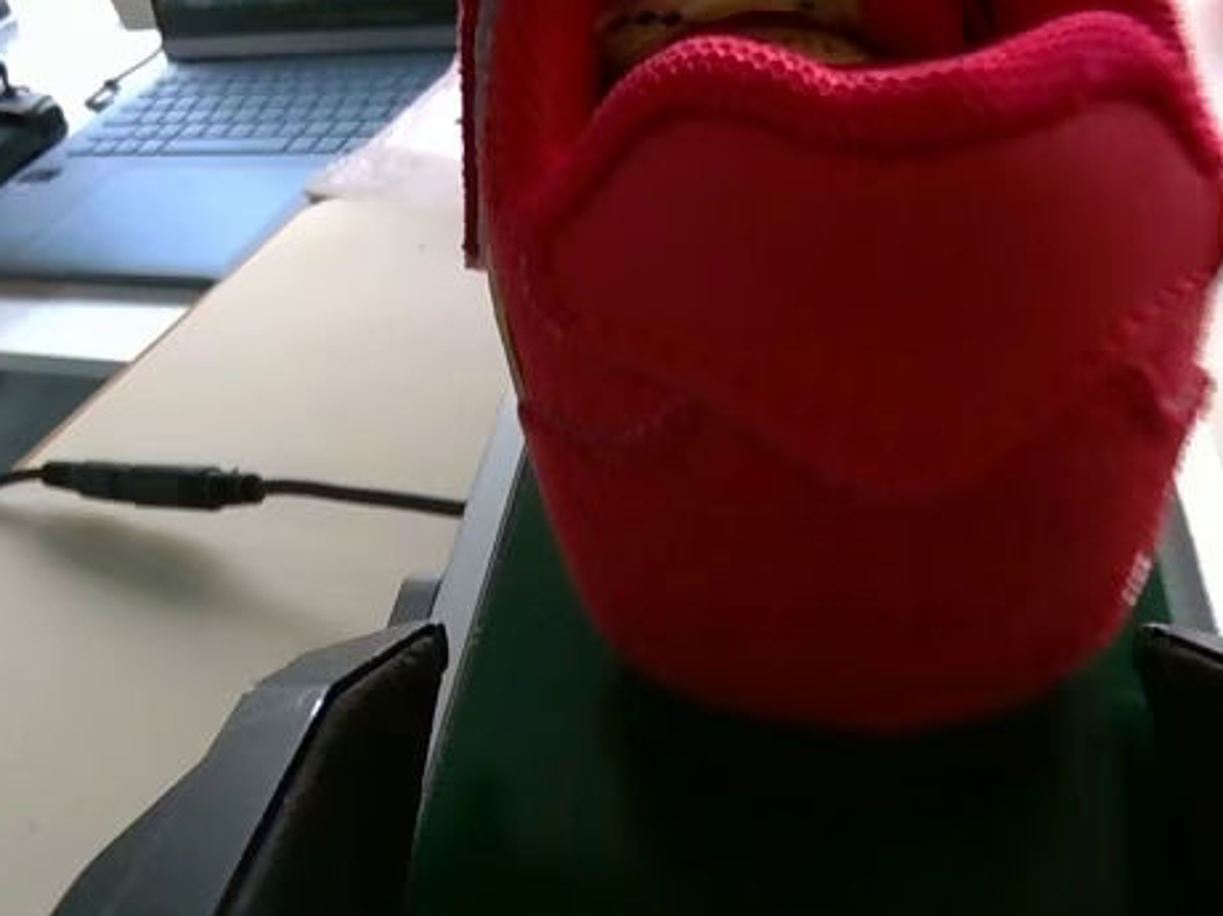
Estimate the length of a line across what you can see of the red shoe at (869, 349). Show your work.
True size ~ 5.0 cm
Edges: (515, 349), (1197, 349)
Size in the image = 1197 - 515 = 682 px
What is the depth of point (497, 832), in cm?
10.0
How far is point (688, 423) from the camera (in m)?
0.07
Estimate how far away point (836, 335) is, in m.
0.07
